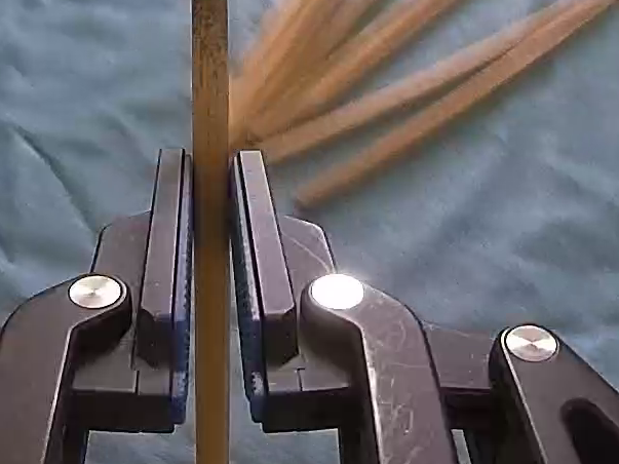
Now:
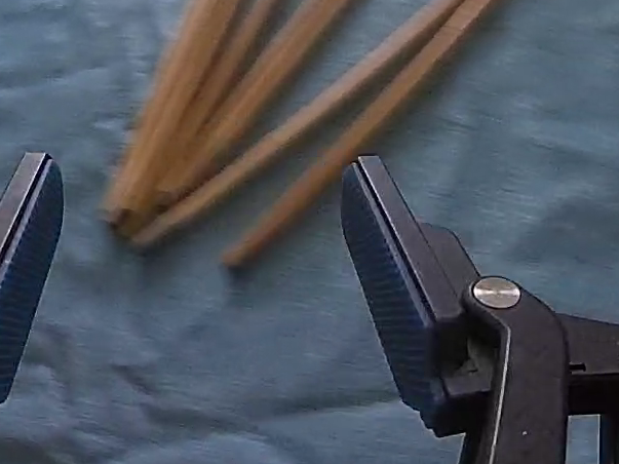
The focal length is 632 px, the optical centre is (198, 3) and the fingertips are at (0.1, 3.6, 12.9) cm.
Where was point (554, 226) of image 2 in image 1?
[552, 237]
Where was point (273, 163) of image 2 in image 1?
[349, 133]
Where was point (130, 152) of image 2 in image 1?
[228, 92]
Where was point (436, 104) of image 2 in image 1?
[487, 119]
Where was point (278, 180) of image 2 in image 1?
[350, 145]
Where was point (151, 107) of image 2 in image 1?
[250, 59]
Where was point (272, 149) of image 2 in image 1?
[350, 121]
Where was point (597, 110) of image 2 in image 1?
[604, 158]
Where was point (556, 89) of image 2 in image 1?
[577, 133]
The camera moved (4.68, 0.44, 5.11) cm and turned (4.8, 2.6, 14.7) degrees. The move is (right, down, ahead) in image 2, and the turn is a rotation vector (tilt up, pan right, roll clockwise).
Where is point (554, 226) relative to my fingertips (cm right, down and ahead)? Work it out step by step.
Match in image 1: (552, 237)
Lens distortion: too large to triangulate
Depth ≈ 17.8 cm
Right of the camera ≈ 12.0 cm
Down from the camera ≈ 7.5 cm
From the fingertips = (right, down, depth) - fingertips = (12.0, 7.5, 17.8) - (0.1, 3.6, 12.9) = (11.9, 3.9, 4.9) cm
Is that point where the fingertips would close? no
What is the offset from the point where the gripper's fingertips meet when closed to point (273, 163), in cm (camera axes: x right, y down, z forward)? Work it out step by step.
Match in image 1: (349, 133)
Lens distortion: small
With the camera's turn undone = (349, 133) rotated by (-4.8, -2.6, -14.7) degrees = (357, 147)
Shift in x = 357 - 273 = 84 px
Pixels from centre = 357 - 198 = 159 px
Depth = (focal length * move right - pixels from centre * move ahead) / shift = (632 * 4.68 - 159 * 5.11) / 84 = (2957.76 - 812.49) / 84 = 2145.27 / 84 = 25.5 cm
Right of the camera ≈ 3.1 cm
Down from the camera ≈ 6.7 cm
From the fingertips = (right, down, depth) - fingertips = (3.1, 6.7, 25.5) - (0.1, 3.6, 12.9) = (3.0, 3.1, 12.6) cm
Is that point where the fingertips would close? no
